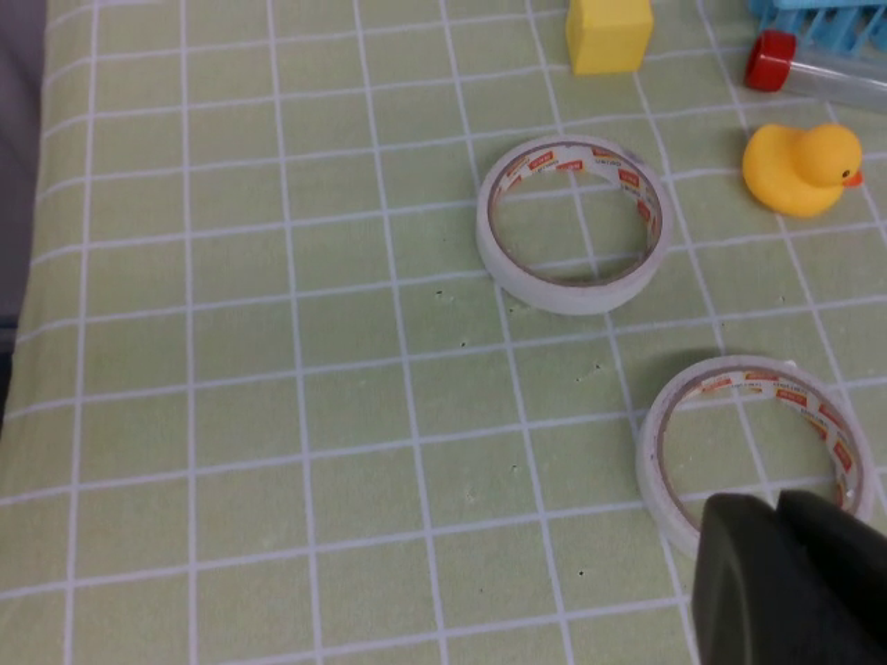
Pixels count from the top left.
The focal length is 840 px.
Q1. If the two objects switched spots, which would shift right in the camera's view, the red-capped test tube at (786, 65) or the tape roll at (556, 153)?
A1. the tape roll

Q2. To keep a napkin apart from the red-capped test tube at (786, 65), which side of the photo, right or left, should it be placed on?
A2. left

